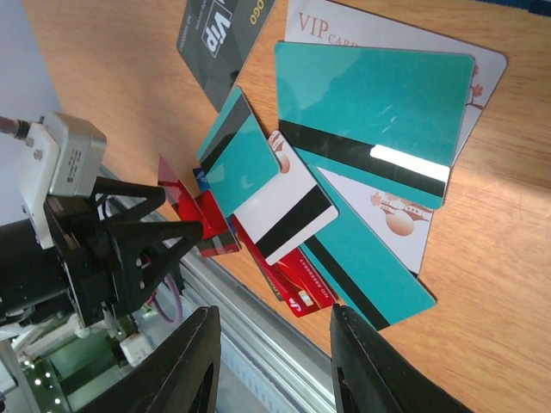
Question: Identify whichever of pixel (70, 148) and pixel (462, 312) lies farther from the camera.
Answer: pixel (70, 148)

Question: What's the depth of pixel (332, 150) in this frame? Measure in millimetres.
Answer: ~152 millimeters

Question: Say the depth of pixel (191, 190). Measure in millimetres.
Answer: ~288 millimeters

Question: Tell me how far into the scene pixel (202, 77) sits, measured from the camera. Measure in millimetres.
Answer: ~206 millimeters

